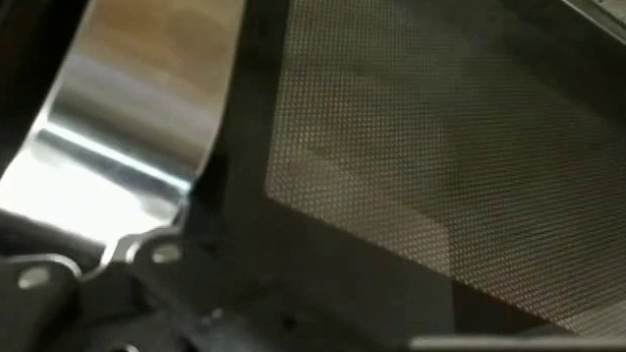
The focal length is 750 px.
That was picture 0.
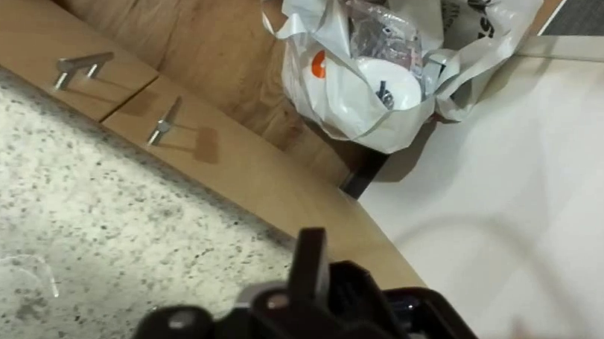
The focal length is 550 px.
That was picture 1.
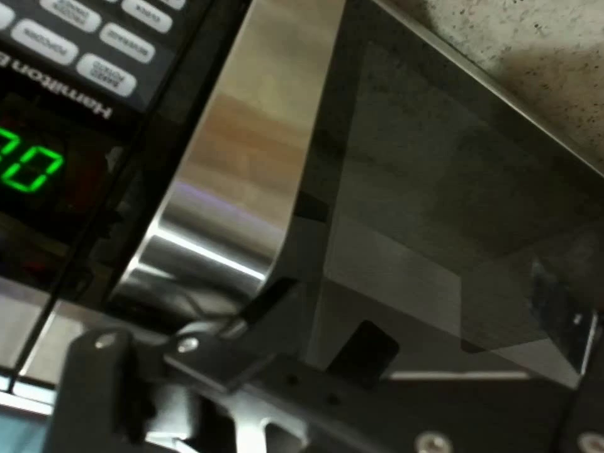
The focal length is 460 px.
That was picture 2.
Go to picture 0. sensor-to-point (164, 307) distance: 10.7 cm
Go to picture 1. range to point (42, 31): 67.9 cm
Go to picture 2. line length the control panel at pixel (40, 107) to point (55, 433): 10.0 cm
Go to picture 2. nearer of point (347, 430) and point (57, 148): point (347, 430)
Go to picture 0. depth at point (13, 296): 10.4 cm
